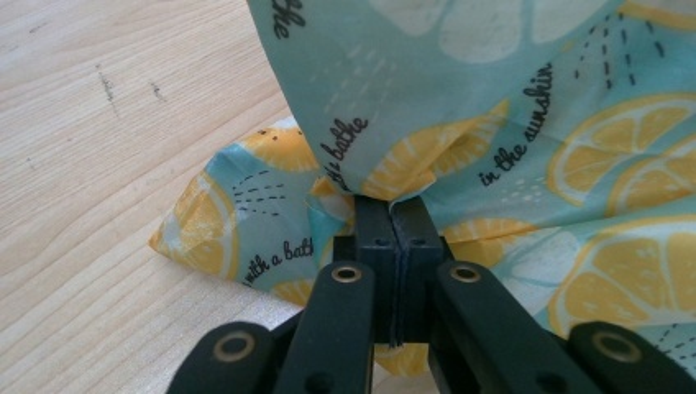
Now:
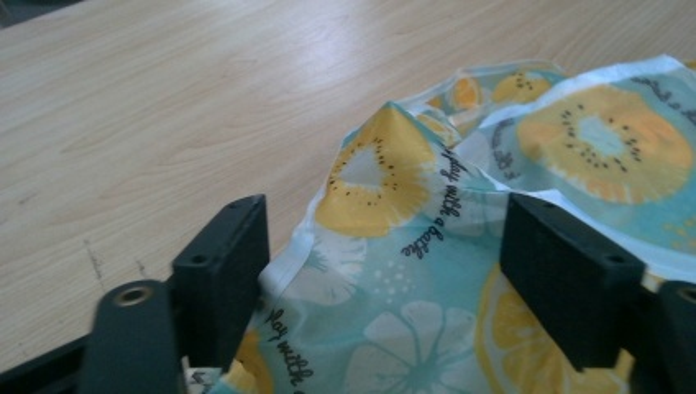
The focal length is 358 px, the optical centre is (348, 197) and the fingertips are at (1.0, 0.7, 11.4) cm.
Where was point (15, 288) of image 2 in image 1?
[24, 108]
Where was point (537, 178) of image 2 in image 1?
out of view
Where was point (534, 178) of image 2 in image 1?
out of view
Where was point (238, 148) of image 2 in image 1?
out of view
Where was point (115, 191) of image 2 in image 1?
[129, 18]
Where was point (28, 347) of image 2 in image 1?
[36, 162]
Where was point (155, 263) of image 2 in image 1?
[171, 85]
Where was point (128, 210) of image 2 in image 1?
[143, 36]
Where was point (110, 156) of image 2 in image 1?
out of view
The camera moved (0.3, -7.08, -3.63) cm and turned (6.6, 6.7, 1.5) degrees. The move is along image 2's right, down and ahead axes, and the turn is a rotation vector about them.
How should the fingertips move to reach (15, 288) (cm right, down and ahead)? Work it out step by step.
In image 1: (24, 108)
Lens distortion: small
Without the rotation = (24, 108) rotated by (-6.6, -6.7, -1.5) degrees = (-55, 152)
Parallax in y = 152 - 288 = -136 px
Pixels from centre = 152 - 197 = -45 px
Depth = (focal length · move down - pixels from centre · move ahead) / parallax = (358 · (-7.08) - (-45) · (-3.63)) / (-136) = (-2534.64 - 163.35) / (-136) = -2697.99 / (-136) = 19.8 cm
Right of the camera ≈ -18.6 cm
Down from the camera ≈ 5.1 cm
From the fingertips = (right, down, depth) - fingertips = (-18.6, 5.1, 19.8) - (1.0, 0.7, 11.4) = (-19.6, 4.4, 8.4) cm
Between the fingers? no
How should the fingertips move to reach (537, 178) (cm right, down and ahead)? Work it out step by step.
In image 1: out of view, so can't triangulate
Depth by eye ≈ 12.8 cm
Right of the camera = (x - centre x) · depth / focal length = (537 - 348) · 12.8 / 358 = 6.8 cm
Down from the camera = (y - centre y) · depth / focal length = (178 - 197) · 12.8 / 358 = -0.7 cm
From the fingertips = (right, down, depth) - fingertips = (6.8, -0.7, 12.8) - (1.0, 0.7, 11.4) = (5.8, -1.4, 1.4) cm
Between the fingers? no
